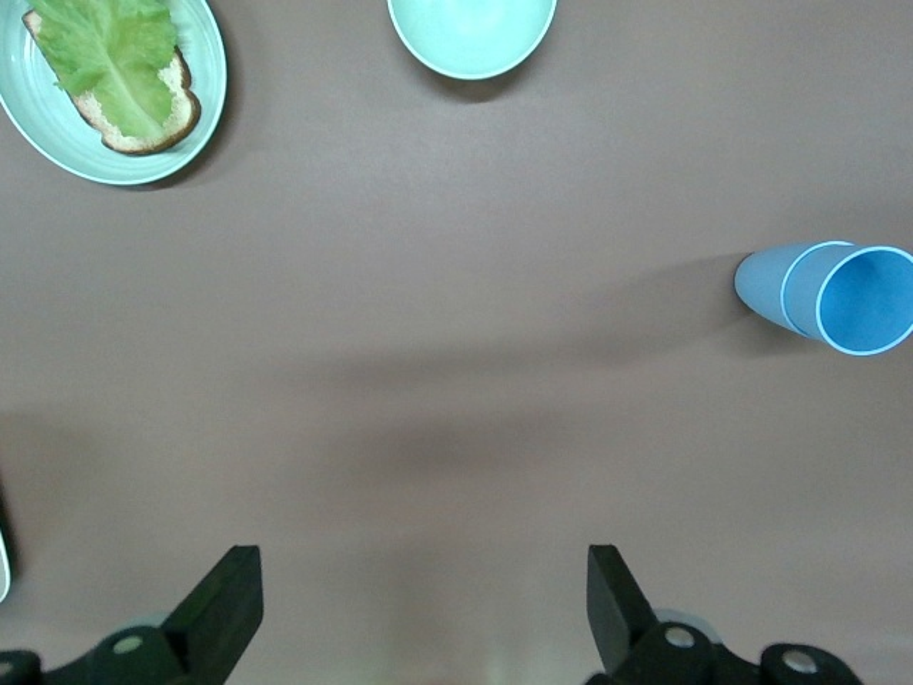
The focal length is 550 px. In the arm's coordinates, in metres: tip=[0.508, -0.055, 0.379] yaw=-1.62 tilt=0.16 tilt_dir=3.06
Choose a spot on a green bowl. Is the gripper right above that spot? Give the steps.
Green bowl: pixel (464, 39)
Going straight down, the gripper lands at: (451, 317)
Gap right in the picture ≈ 0.018 m
Gap up in the picture ≈ 0.241 m
Picture right, in the arm's axes = (cos(yaw), sin(yaw)) = (cos(-1.62), sin(-1.62)) = (-0.049, -0.999)
Picture up, in the arm's axes = (-sin(yaw), cos(yaw)) = (0.999, -0.049)
Move = gap right × picture right + gap up × picture up = 0.018 × (-0.049, -0.999) + 0.241 × (0.999, -0.049) = (0.240, -0.030) m
Target = tip + move = (0.508, -0.055) + (0.240, -0.030) = (0.748, -0.085) m
Length of the move = √(0.240² + (-0.030)²) = 0.242 m
Lined up (within 0.02 m)? 0.242 ≥ 0.02, so no
